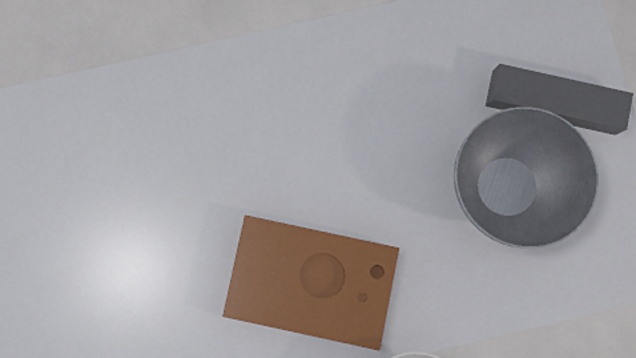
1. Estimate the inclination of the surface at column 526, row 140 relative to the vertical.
about 43°
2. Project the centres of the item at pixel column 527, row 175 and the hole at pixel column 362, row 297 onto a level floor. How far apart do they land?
about 147 millimeters
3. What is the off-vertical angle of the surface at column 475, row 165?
about 48°
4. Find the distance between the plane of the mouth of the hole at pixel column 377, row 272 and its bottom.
about 6 millimeters
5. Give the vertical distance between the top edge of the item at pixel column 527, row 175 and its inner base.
about 44 millimeters
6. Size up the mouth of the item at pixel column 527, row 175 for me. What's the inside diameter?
about 103 millimeters
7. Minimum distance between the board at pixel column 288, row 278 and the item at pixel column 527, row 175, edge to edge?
about 55 millimeters
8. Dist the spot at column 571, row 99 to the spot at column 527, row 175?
about 67 millimeters
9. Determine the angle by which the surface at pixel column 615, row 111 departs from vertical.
about 90°
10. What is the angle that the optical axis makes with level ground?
about 79°
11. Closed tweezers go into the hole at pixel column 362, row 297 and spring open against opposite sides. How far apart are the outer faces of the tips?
about 7 millimeters
